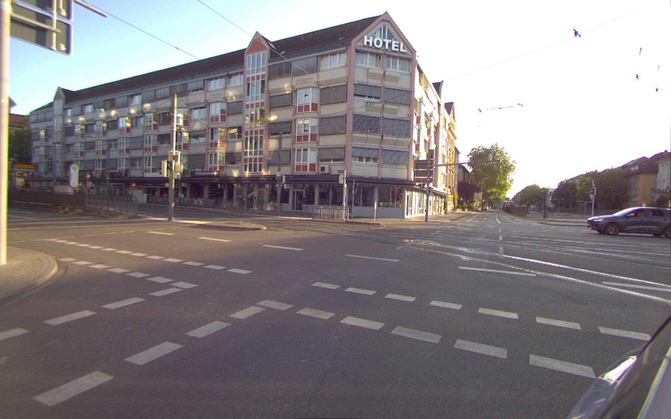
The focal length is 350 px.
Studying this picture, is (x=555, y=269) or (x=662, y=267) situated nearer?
(x=555, y=269)

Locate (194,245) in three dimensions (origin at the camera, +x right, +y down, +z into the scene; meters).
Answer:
(-4.04, 1.15, 10.25)

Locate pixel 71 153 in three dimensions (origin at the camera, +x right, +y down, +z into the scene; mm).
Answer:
(-45846, -8915, 61314)

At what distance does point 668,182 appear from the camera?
254 feet

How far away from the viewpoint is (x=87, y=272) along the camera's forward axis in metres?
6.67

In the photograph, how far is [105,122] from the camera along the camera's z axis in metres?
56.1

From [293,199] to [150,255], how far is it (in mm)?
30033

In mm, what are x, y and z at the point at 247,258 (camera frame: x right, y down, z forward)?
(-2025, 1242, 8377)

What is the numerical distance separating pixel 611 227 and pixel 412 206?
19.9 metres

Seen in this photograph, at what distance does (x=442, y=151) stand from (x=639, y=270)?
4729cm

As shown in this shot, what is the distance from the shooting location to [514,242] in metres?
13.2

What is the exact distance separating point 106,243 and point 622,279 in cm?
1304

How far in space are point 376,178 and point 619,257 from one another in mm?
24251

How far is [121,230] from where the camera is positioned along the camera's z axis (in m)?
13.6

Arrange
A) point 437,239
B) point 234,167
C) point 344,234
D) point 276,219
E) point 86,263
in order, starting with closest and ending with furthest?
point 86,263, point 437,239, point 344,234, point 276,219, point 234,167

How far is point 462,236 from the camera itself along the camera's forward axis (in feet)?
49.0

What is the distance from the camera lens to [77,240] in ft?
36.1

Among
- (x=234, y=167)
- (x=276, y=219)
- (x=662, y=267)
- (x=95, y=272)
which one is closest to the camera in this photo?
(x=95, y=272)

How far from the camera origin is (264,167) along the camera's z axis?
3843 centimetres

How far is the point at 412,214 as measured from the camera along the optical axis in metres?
38.4

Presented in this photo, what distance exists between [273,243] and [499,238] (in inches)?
385

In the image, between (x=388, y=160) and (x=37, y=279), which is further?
(x=388, y=160)

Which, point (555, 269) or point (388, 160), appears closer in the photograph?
point (555, 269)
